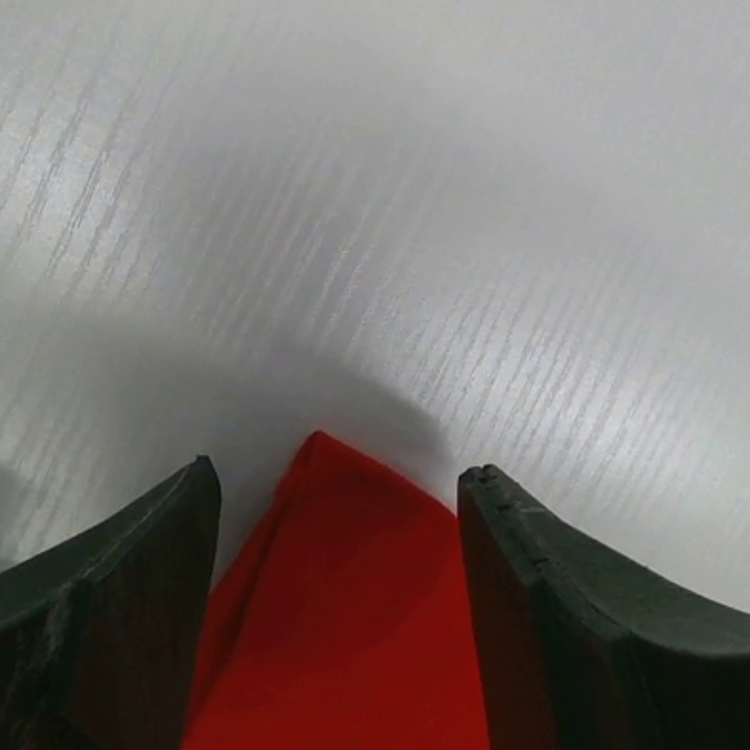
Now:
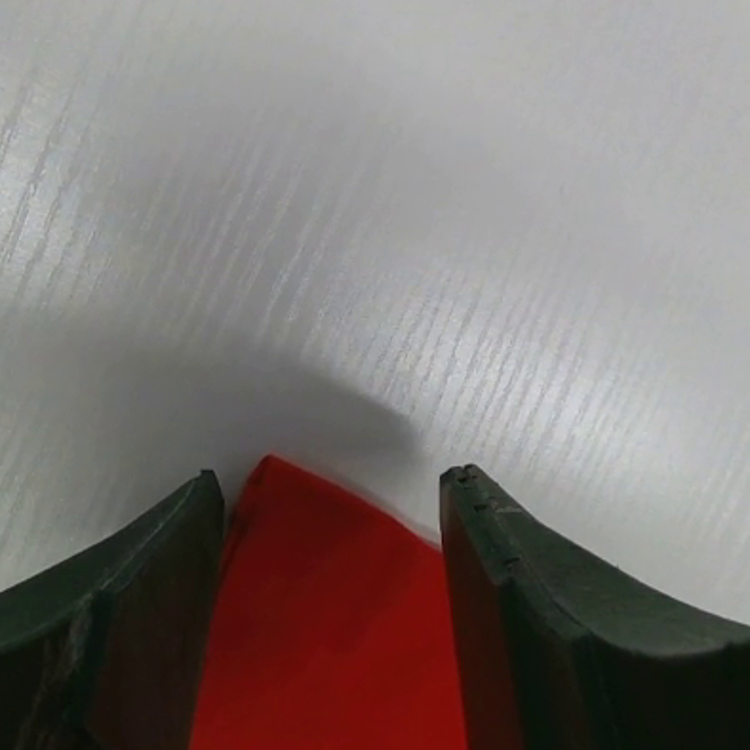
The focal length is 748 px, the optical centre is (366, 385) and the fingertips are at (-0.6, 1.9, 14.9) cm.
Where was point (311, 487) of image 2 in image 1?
[358, 468]
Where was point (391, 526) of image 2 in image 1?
[440, 513]
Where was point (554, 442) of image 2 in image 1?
[606, 434]
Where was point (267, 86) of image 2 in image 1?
[320, 92]
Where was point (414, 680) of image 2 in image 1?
[453, 670]
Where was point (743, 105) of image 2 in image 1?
out of view
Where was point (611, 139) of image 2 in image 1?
[667, 142]
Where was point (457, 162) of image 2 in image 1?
[511, 163]
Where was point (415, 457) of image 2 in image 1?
[463, 444]
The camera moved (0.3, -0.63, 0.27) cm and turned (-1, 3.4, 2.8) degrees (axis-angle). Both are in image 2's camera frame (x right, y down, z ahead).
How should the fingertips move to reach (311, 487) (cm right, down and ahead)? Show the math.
In image 1: (358, 468)
Lens distortion: small
Without the rotation = (358, 468) rotated by (1, -3.4, -2.8) degrees = (317, 456)
Disparity in y = 456 - 487 = -31 px
Pixels from centre = 456 - 385 = 71 px
Depth = (focal length × move down - pixels from centre × move ahead) / disparity = (748 × (-0.63) - 71 × 0.27) / (-31) = (-471.24 - 19.17) / (-31) = -490.41 / (-31) = 15.8 cm
Right of the camera = (x - centre x) × depth / focal length = (311 - 366) × 15.8 / 748 = -1.2 cm
Down from the camera = (y - centre y) × depth / focal length = (487 - 385) × 15.8 / 748 = 2.2 cm
From the fingertips = (right, down, depth) - fingertips = (-1.2, 2.2, 15.8) - (-0.6, 1.9, 14.9) = (-0.6, 0.3, 0.9) cm
Would the fingertips close on that exact spot? yes
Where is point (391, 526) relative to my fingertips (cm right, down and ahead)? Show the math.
In image 1: (440, 513)
Lens distortion: small
Without the rotation = (440, 513) rotated by (1, -3.4, -2.8) degrees = (401, 496)
Disparity in y = 496 - 526 = -30 px
Pixels from centre = 496 - 385 = 111 px
Depth = (focal length × move down - pixels from centre × move ahead) / disparity = (748 × (-0.63) - 111 × 0.27) / (-30) = (-471.24 - 29.97) / (-30) = -501.21 / (-30) = 16.7 cm
Right of the camera = (x - centre x) × depth / focal length = (391 - 366) × 16.7 / 748 = 0.6 cm
Down from the camera = (y - centre y) × depth / focal length = (526 - 385) × 16.7 / 748 = 3.1 cm
From the fingertips = (right, down, depth) - fingertips = (0.6, 3.1, 16.7) - (-0.6, 1.9, 14.9) = (1.2, 1.2, 1.8) cm
Would the fingertips close on that exact spot? no
